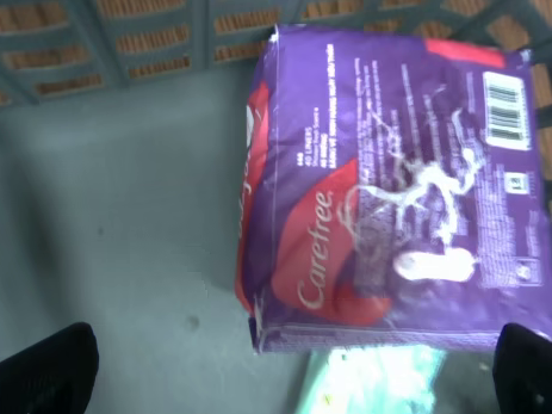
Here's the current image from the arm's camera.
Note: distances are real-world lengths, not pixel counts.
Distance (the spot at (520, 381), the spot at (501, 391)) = 9 mm
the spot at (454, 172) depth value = 138 mm
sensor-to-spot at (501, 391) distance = 83 mm
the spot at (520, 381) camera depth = 76 mm
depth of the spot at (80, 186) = 180 mm
